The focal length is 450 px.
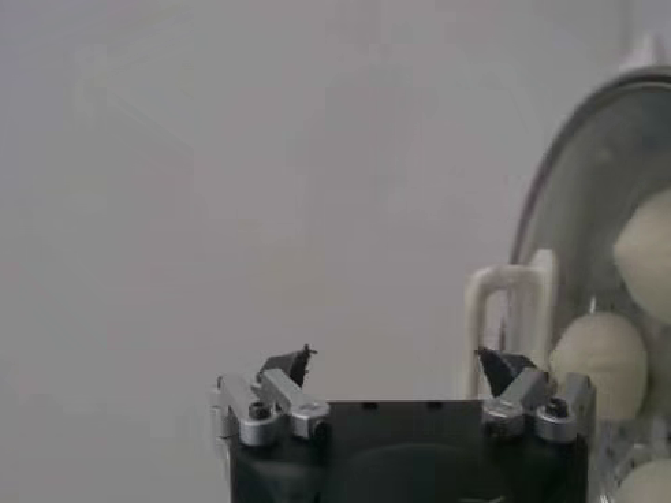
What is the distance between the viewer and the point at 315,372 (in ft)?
1.82

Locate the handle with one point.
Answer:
[476, 317]

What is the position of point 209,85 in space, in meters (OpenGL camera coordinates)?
(-0.161, 0.214, -0.593)

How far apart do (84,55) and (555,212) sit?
609 millimetres

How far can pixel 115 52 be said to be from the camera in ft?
1.98

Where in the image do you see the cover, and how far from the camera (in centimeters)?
[642,101], 22.6 centimeters

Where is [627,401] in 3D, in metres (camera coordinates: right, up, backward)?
(0.188, -0.096, -0.272)

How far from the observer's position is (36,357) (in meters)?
0.57

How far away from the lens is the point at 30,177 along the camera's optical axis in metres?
0.59

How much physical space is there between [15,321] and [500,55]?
704mm

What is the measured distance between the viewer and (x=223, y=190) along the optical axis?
57.7cm

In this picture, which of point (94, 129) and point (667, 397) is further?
point (94, 129)

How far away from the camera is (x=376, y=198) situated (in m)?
0.57

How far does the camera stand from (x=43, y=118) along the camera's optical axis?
600 millimetres

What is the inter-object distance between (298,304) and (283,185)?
0.15m

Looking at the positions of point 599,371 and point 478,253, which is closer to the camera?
point 599,371

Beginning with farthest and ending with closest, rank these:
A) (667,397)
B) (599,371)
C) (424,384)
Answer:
(424,384) > (599,371) > (667,397)

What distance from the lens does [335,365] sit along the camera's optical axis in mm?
553

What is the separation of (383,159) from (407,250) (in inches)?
4.80
